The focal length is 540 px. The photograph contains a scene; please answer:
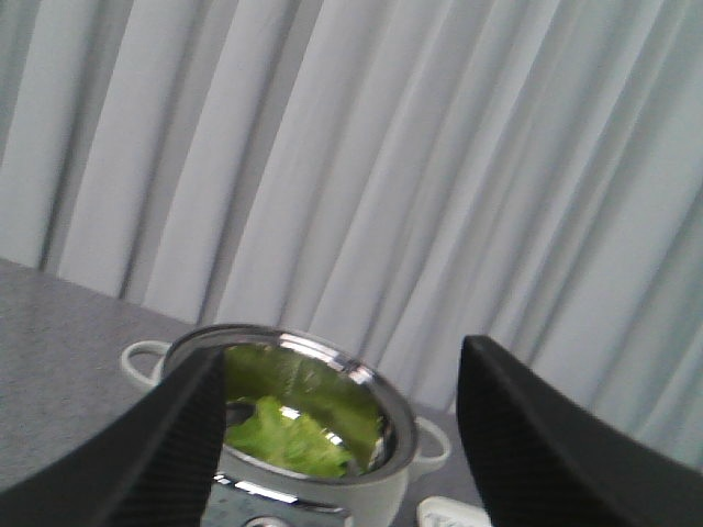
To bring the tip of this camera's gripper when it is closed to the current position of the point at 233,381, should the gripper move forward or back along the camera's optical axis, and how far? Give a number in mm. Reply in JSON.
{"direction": "forward", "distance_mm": 434}

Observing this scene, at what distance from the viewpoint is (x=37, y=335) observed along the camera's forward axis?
0.676m

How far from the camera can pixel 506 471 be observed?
94mm

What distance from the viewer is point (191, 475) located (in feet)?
0.312

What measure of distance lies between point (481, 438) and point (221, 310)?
0.770 meters

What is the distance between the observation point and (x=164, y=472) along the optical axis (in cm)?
8.1

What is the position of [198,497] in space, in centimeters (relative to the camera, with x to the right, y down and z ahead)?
(-2.6, 4.7, 9.9)

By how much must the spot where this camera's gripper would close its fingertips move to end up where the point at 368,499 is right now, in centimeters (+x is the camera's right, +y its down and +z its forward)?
(2.2, 16.4, 29.1)

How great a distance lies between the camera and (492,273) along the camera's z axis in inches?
32.22

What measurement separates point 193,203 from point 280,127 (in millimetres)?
175

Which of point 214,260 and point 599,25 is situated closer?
point 599,25

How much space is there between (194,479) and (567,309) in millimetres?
808

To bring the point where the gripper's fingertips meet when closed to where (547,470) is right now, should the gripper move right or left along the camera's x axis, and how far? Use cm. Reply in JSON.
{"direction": "right", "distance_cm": 2.9}

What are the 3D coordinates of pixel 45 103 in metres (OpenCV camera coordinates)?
(-0.429, -0.201, 0.799)

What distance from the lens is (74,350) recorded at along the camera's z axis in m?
0.669

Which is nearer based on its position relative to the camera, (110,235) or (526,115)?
(526,115)

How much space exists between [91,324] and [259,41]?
449mm

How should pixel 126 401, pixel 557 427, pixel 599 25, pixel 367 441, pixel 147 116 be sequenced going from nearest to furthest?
pixel 557 427 → pixel 367 441 → pixel 126 401 → pixel 599 25 → pixel 147 116

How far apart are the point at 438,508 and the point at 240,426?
236 mm

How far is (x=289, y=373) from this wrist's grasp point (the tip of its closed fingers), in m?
0.483

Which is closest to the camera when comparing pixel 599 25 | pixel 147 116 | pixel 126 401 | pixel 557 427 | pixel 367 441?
pixel 557 427

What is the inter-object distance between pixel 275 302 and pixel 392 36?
42.6 centimetres

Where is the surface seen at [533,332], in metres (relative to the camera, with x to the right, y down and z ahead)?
(0.298, 0.140, 0.837)

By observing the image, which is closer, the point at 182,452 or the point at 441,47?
the point at 182,452

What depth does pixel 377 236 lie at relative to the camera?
31.78 inches

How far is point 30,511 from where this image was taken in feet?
0.198

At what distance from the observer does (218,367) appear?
0.361 ft
